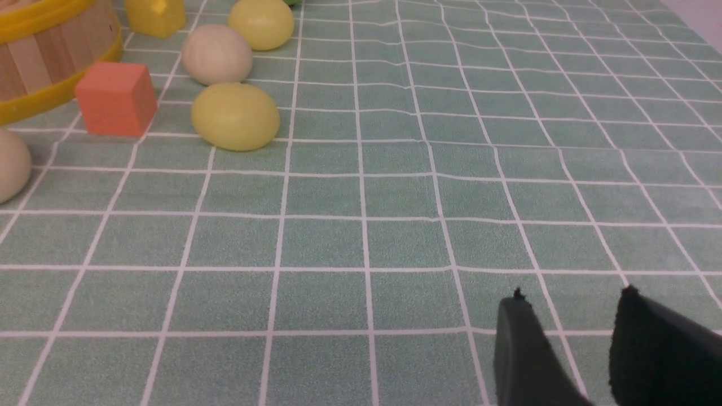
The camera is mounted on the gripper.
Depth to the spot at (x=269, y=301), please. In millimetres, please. 257 millimetres.
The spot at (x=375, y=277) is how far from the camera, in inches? 10.8 inches.
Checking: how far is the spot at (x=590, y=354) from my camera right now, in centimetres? 24.9 centimetres.
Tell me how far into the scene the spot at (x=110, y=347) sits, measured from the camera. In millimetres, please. 233 millimetres.
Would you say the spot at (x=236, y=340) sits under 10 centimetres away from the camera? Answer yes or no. No.
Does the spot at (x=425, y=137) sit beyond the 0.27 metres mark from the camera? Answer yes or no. Yes.
